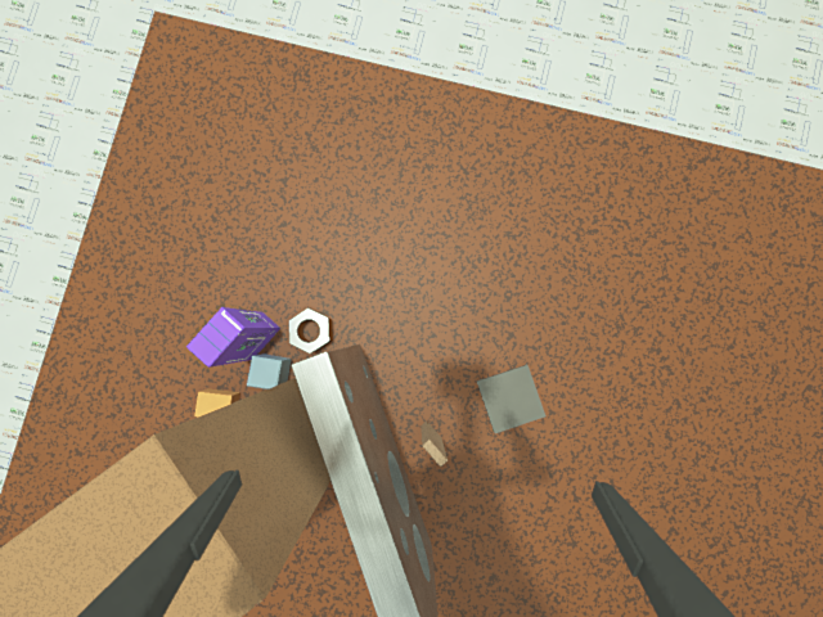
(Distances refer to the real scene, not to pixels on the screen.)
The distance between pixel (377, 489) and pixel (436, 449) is 3.2 inches.
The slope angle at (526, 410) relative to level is 0 deg.
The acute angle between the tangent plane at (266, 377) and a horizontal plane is 0 deg.
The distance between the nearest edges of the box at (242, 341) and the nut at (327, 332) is 0.7 inches.
